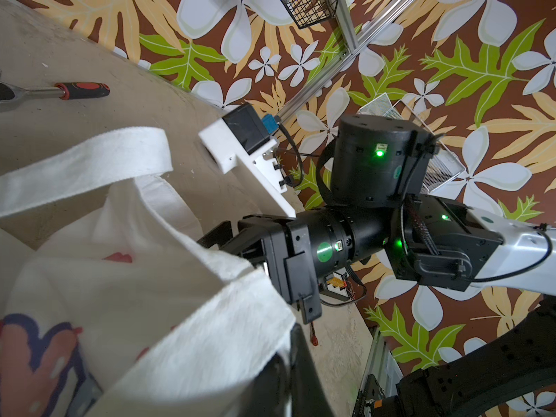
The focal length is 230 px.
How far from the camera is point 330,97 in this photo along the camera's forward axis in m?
0.79

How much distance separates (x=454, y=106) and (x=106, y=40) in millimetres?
811

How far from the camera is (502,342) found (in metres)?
0.31

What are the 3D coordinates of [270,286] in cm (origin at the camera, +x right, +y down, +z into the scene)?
(-0.3, 2.9, 9.2)

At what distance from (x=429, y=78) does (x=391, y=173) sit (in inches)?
26.28

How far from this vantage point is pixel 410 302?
2.175ft

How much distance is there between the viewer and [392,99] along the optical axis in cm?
68.7

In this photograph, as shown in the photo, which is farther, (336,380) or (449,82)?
(449,82)

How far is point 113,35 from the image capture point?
0.44m

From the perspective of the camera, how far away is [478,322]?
580 millimetres

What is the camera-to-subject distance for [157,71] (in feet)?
1.73

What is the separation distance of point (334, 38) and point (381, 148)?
69.0 cm

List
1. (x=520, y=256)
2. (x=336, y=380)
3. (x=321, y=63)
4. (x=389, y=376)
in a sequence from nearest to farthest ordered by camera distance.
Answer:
(x=520, y=256) → (x=336, y=380) → (x=389, y=376) → (x=321, y=63)

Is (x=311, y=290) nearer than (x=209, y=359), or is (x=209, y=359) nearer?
(x=209, y=359)

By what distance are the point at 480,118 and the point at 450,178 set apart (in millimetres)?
159

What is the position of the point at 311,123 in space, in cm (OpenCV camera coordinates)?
(12.4, -28.7, 82.9)

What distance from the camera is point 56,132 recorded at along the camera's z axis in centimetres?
27.5
